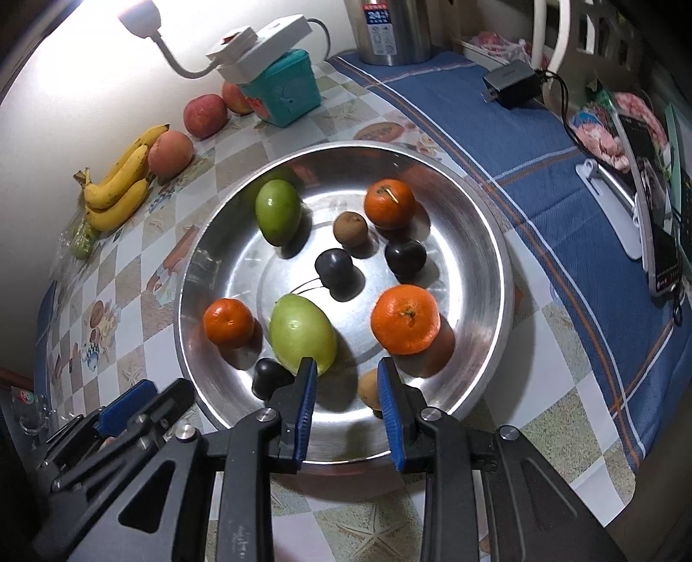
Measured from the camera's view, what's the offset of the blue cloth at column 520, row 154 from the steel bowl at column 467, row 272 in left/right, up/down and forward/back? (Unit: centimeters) right by 9.1 cm / up by 12.2 cm / forward by 3.0 cm
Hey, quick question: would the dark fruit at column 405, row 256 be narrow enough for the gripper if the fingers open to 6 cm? yes
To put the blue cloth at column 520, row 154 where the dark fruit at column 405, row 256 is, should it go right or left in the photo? left
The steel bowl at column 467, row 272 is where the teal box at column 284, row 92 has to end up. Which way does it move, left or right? right
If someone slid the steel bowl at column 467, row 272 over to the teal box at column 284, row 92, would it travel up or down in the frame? up
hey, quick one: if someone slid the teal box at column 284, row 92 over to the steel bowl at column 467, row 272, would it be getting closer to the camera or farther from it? closer
